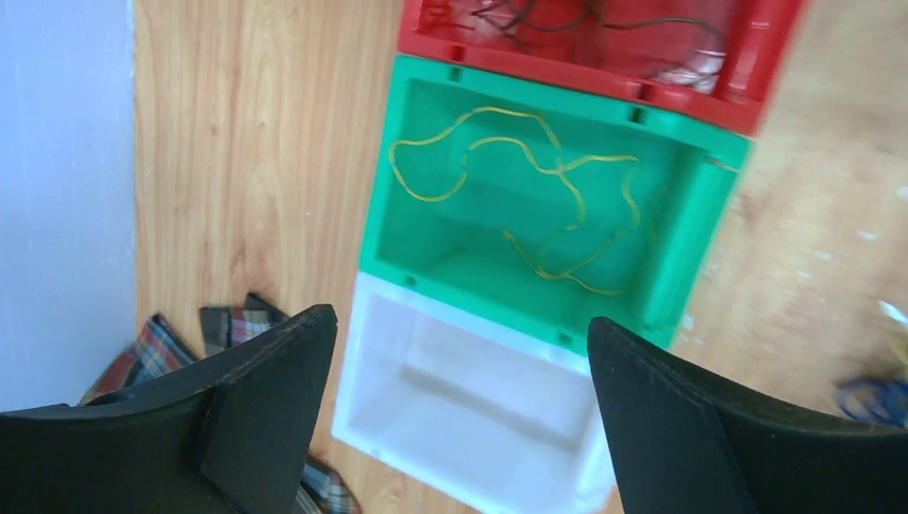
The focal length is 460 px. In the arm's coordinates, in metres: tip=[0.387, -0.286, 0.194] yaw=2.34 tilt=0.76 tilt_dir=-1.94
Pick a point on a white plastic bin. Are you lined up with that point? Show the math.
White plastic bin: at (460, 419)
Spot straight below the gripper: (559, 245)
Gap right in the picture ≈ -0.063 m
Gap up in the picture ≈ -0.133 m
Picture right, in the arm's axes = (cos(yaw), sin(yaw)) = (cos(2.34), sin(2.34)) = (-0.696, 0.718)
Picture up, in the arm's axes = (-sin(yaw), cos(yaw)) = (-0.718, -0.696)
Move = gap right × picture right + gap up × picture up = -0.063 × (-0.696, 0.718) + (-0.133) × (-0.718, -0.696) = (0.139, 0.047) m
New position = tip + move = (0.387, -0.286) + (0.139, 0.047) = (0.526, -0.239) m
Distance to move = √(0.139² + 0.047²) = 0.147 m
Lined up (within 0.02 m)? 0.147 ≥ 0.02, so no
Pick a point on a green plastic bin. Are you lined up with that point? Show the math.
Green plastic bin: at (685, 237)
Spot straight below the gripper: (559, 245)
Gap right in the picture ≈ 0.072 m
Gap up in the picture ≈ 0.015 m
Picture right, in the arm's axes = (cos(yaw), sin(yaw)) = (cos(2.34), sin(2.34)) = (-0.696, 0.718)
Picture up, in the arm's axes = (-sin(yaw), cos(yaw)) = (-0.718, -0.696)
Move = gap right × picture right + gap up × picture up = 0.072 × (-0.696, 0.718) + 0.015 × (-0.718, -0.696) = (-0.061, 0.041) m
New position = tip + move = (0.387, -0.286) + (-0.061, 0.041) = (0.326, -0.245) m
Distance to move = √((-0.061)² + 0.041²) = 0.073 m
Lined up (within 0.02 m)? 0.073 ≥ 0.02, so no
